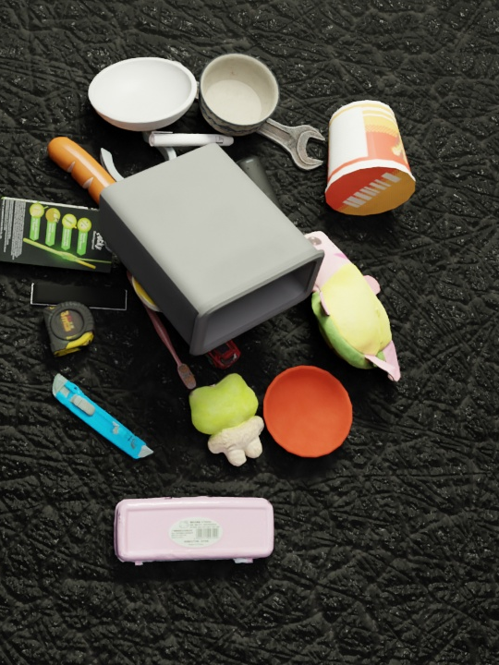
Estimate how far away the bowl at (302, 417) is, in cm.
112.8
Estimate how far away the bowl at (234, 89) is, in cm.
120.7
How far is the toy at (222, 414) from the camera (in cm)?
110.0
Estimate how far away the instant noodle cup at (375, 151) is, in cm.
121.1
